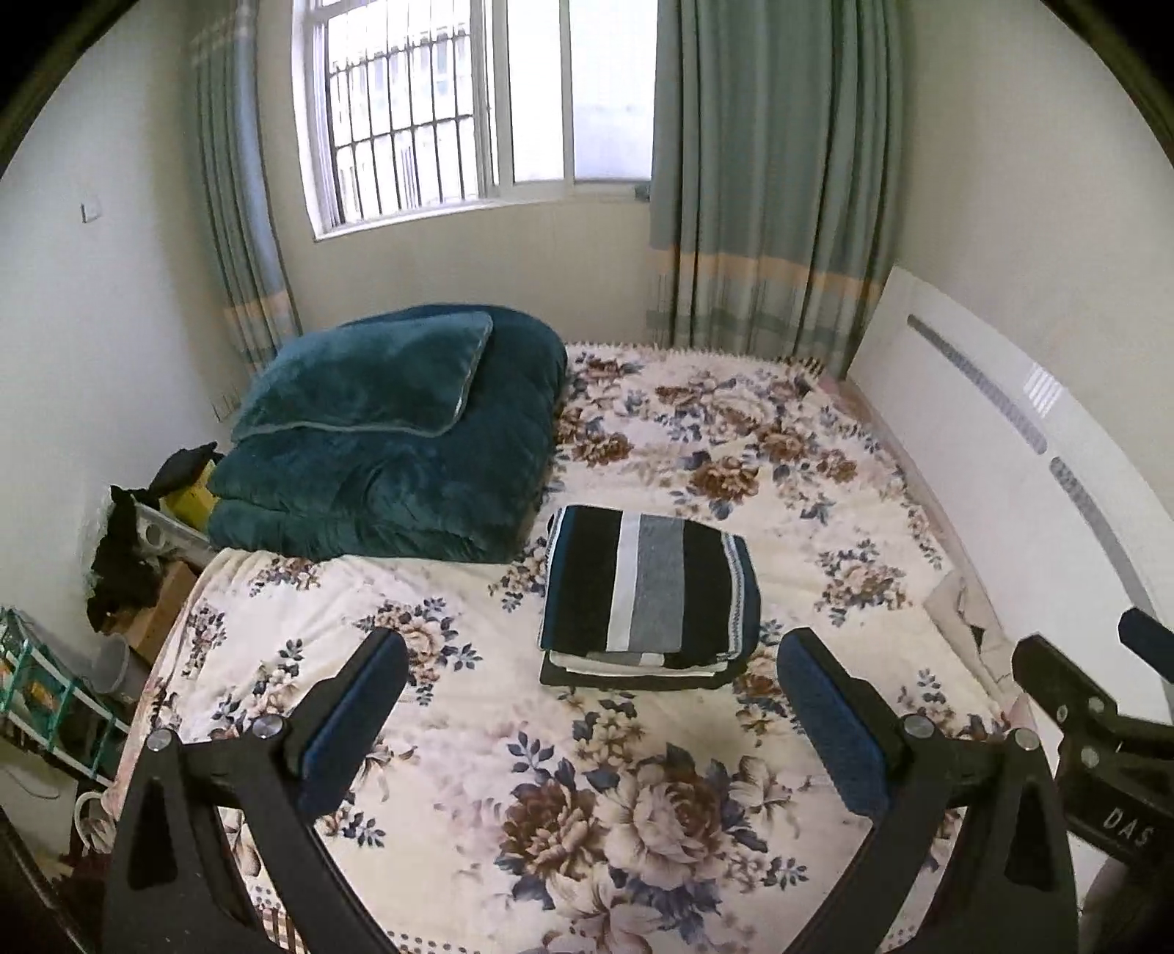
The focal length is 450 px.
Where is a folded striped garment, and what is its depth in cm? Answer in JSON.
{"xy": [646, 587], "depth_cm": 53.2}
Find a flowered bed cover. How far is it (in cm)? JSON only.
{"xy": [588, 793], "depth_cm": 47.5}
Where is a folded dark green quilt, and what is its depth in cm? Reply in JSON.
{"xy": [389, 440], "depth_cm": 77.3}
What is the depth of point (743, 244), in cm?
116.1
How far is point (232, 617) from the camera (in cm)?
63.6
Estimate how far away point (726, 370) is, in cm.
120.4
